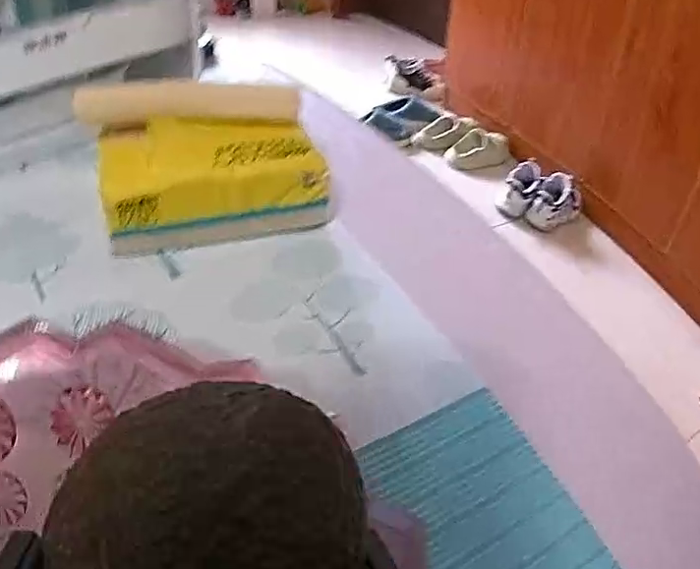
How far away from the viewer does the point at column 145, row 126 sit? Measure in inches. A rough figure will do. 14 in, roughly.
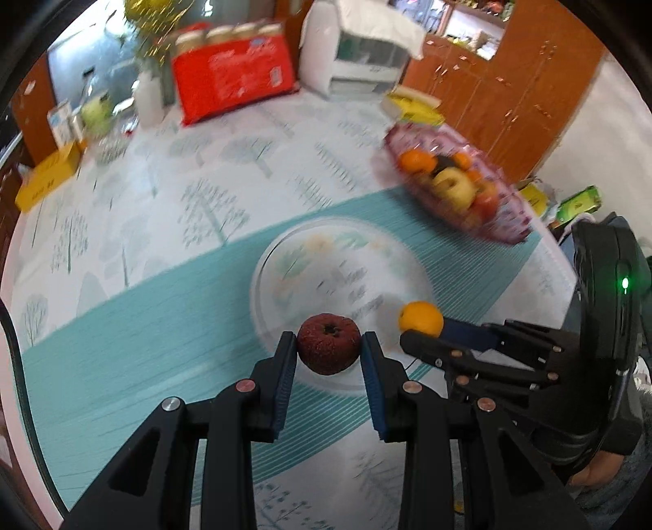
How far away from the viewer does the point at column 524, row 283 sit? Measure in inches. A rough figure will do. 13 in, roughly.
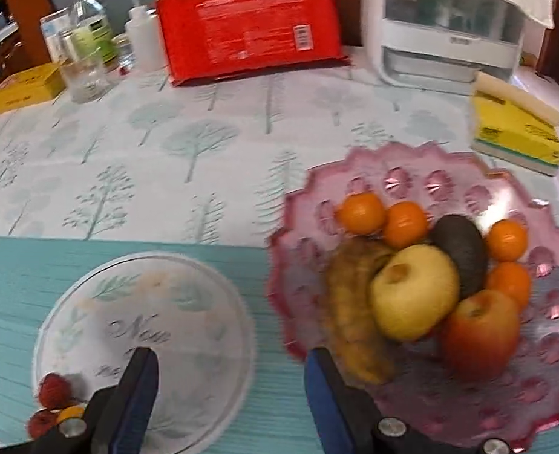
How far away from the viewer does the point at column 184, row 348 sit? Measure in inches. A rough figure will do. 11 in, roughly.
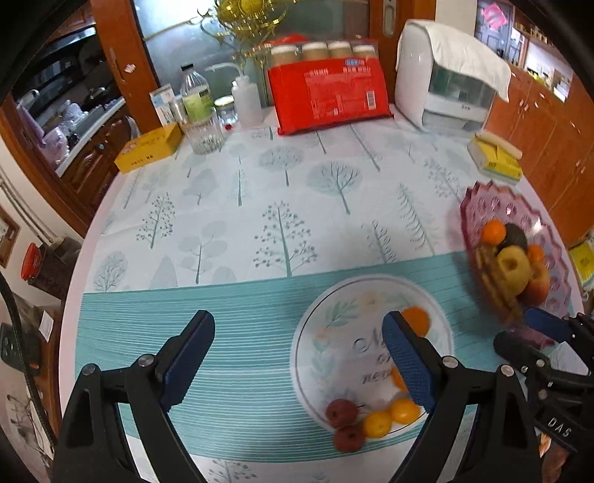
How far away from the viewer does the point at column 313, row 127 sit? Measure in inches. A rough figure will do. 18 in, roughly.
